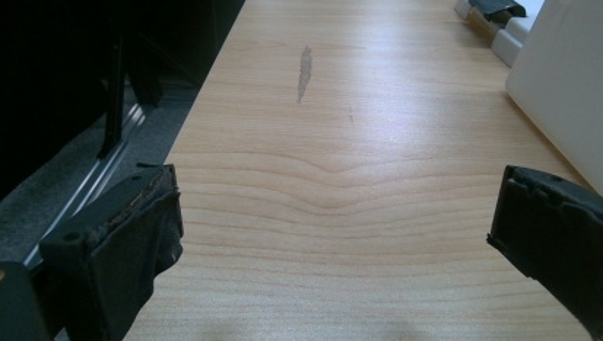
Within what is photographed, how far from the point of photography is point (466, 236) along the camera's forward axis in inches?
5.63

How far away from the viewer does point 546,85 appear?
7.38 inches

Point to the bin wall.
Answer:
[571,91]

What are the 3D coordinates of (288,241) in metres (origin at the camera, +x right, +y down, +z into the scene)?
(-0.006, 0.031, 0.139)

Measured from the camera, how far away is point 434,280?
12.7 cm

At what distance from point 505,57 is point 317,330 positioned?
11.07 inches

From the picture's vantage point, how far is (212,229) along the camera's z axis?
5.57 inches

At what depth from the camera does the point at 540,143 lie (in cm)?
19.4

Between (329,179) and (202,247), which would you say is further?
(329,179)

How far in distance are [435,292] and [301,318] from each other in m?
0.054

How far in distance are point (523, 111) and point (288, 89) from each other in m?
0.161

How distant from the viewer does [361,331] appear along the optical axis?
0.113m

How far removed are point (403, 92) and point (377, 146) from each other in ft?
0.229

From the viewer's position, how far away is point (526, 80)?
204 mm

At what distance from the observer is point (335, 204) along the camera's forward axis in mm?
154

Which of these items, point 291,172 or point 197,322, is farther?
point 291,172

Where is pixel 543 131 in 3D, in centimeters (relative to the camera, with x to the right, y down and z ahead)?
(15.0, -2.4, 19.3)

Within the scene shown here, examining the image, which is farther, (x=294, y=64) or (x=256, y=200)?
(x=294, y=64)
